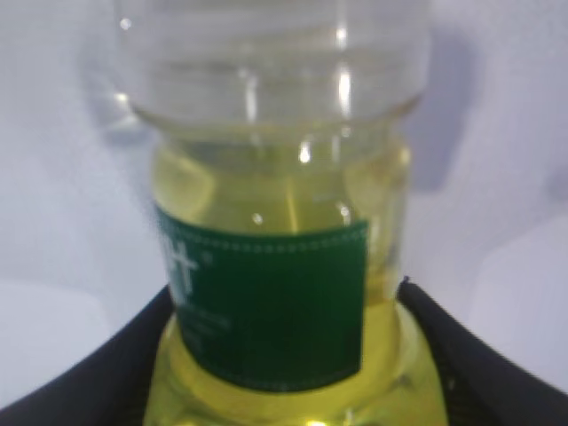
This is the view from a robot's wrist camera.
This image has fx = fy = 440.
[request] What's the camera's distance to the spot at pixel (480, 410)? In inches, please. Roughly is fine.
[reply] 3 inches from the camera.
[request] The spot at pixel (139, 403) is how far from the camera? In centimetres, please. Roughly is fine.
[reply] It's 8 centimetres away.
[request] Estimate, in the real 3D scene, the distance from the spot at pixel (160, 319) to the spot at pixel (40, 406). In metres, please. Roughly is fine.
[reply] About 0.03 metres, straight-line.
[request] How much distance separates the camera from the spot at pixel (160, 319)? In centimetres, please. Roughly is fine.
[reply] Maybe 10 centimetres.
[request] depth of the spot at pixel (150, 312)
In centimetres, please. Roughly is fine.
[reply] Close to 10 centimetres.
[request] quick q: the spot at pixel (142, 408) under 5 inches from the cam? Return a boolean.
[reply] true
